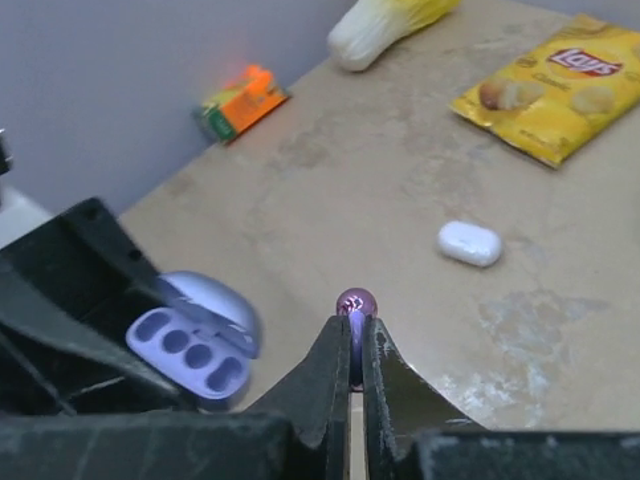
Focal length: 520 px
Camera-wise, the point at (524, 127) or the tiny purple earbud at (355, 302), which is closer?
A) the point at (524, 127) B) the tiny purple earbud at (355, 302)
B

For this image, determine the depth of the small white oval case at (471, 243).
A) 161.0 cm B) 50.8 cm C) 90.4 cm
B

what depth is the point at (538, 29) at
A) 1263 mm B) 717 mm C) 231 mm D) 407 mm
B

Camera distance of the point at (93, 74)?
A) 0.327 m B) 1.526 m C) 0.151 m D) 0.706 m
D

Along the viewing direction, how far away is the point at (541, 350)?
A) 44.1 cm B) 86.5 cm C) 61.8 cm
A

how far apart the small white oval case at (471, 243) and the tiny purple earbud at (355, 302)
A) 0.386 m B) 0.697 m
A

